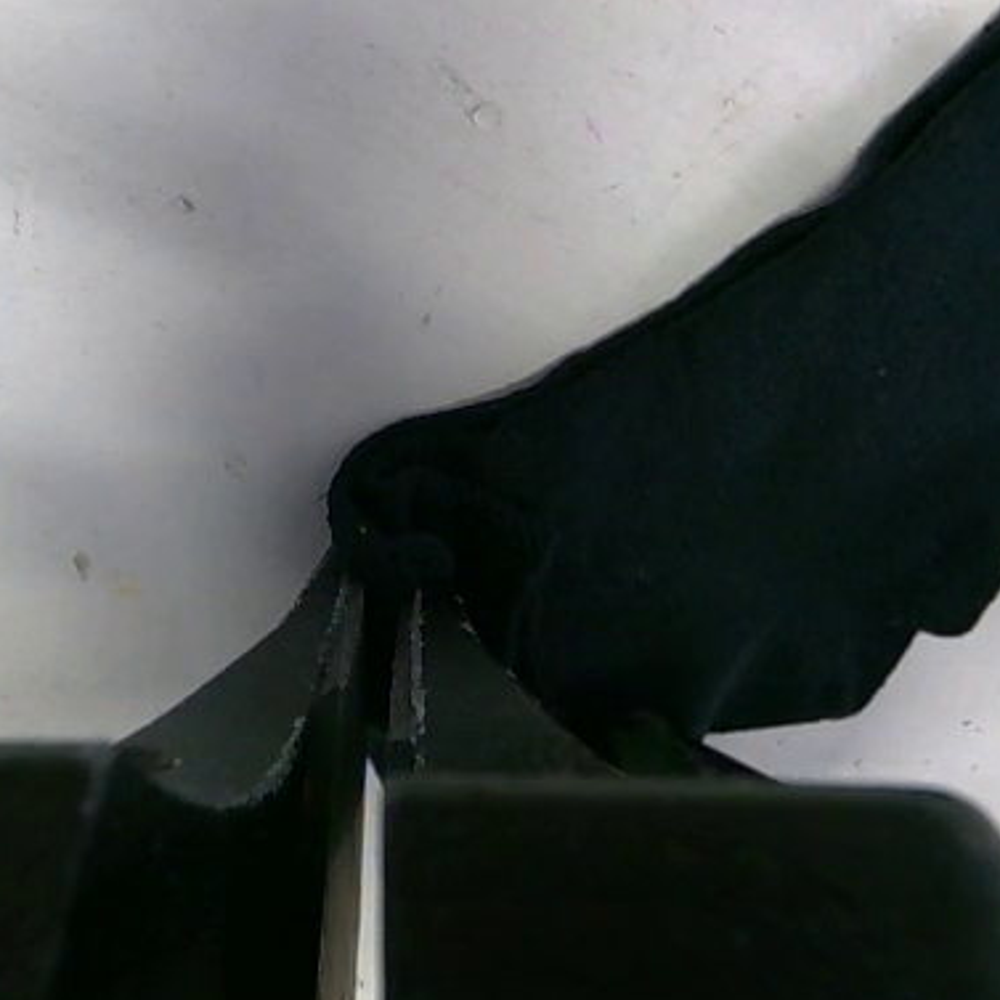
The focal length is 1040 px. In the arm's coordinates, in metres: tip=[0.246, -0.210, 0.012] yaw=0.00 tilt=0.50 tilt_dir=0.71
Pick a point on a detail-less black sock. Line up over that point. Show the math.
Detail-less black sock: pixel (706, 526)
Spot straight below the gripper: (379, 547)
Offset right in the image ≈ 0.056 m
Offset up in the image ≈ -0.009 m (measured in the arm's xy plane; from this camera angle, the point appears above the landing spot)
Image right, in the arm's axes = (cos(yaw), sin(yaw)) = (cos(0.00), sin(0.00)) = (1.000, 0.000)
Image up, in the arm's axes = (-sin(yaw), cos(yaw)) = (0.000, 1.000)
Move = offset right × image right + offset up × image up = 0.056 × (1.000, 0.000) + (-0.009) × (0.000, 1.000) = (0.056, -0.009) m
Goal = tip + move = (0.246, -0.210) + (0.056, -0.009) = (0.302, -0.219) m
Length of the move = √(0.056² + (-0.009)²) = 0.057 m
Lined up to begin with (within 0.02 m)? 0.057 ≥ 0.02, so no
